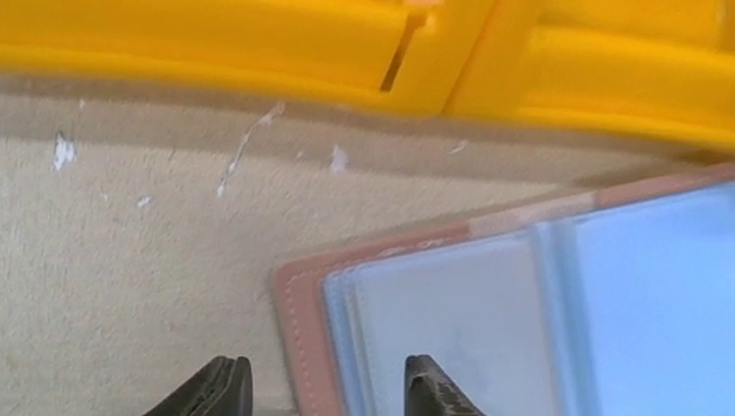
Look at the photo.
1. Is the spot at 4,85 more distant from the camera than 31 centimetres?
no
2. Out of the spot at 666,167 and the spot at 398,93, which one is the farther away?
spot at 666,167
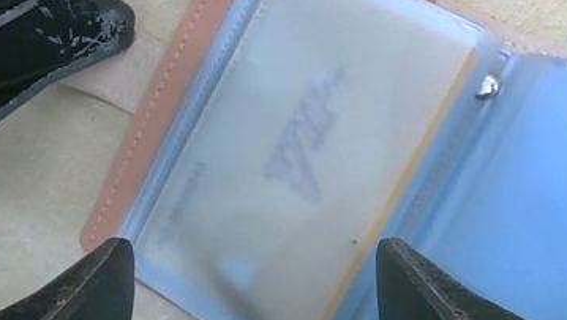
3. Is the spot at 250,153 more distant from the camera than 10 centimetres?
yes
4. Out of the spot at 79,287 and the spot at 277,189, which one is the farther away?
spot at 277,189
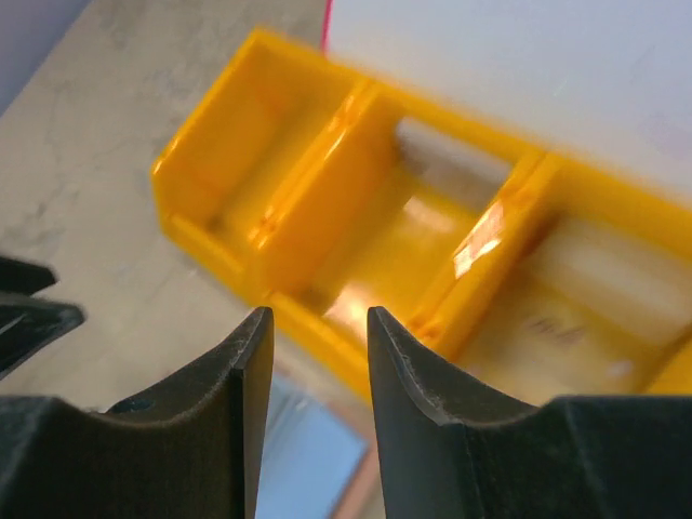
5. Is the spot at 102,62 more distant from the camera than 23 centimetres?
yes
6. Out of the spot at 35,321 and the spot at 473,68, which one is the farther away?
spot at 473,68
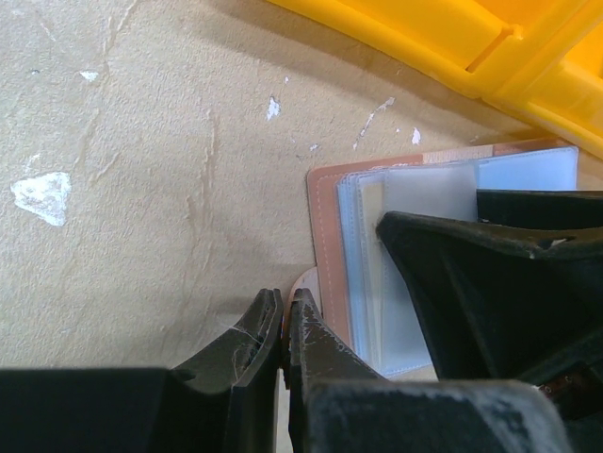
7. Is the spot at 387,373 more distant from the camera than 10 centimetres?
yes
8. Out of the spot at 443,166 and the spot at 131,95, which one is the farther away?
spot at 443,166
